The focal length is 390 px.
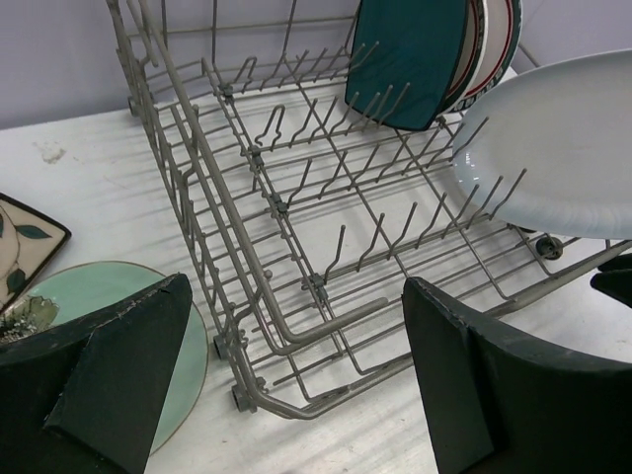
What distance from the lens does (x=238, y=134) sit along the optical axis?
1.595 ft

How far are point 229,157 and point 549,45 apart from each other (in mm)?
684

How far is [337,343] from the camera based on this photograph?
1.399ft

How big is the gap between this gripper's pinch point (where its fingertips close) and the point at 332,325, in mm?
65

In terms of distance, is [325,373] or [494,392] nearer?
[494,392]

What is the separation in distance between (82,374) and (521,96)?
535 mm

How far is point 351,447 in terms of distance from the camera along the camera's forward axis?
15.48 inches

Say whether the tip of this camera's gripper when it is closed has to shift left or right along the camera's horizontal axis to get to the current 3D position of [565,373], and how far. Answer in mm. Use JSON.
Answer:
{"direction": "right", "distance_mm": 42}

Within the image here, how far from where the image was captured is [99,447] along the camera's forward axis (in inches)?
3.47

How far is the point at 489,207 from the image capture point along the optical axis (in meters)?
0.521

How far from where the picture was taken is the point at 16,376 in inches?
2.50

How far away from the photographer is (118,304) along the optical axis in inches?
4.30

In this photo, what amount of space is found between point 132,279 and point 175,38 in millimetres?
300

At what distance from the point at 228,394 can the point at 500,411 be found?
0.359m

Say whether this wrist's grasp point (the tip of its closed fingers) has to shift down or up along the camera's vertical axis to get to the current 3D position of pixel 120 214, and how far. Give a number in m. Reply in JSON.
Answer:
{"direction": "up", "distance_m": 0.047}

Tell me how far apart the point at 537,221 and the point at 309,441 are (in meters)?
0.376

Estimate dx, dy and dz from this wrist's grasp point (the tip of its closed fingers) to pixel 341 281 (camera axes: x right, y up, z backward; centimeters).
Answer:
(4.5, -3.3, -31.9)

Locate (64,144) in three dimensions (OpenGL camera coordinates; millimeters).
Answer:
(-300, 118, -472)

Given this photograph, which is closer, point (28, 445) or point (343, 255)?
point (28, 445)

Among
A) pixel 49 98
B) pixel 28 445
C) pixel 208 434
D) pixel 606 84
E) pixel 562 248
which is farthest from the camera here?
pixel 562 248

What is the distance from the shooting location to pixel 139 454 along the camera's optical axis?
108mm

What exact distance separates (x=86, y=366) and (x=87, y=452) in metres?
0.019

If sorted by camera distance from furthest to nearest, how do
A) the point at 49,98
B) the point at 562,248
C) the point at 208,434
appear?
the point at 562,248, the point at 49,98, the point at 208,434

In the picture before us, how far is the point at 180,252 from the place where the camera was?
0.444m

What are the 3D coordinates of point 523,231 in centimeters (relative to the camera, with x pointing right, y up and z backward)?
(31.7, 1.3, -56.5)

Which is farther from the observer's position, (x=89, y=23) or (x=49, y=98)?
(x=49, y=98)

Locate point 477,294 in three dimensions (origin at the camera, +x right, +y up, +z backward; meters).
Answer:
(0.223, -0.071, -0.508)
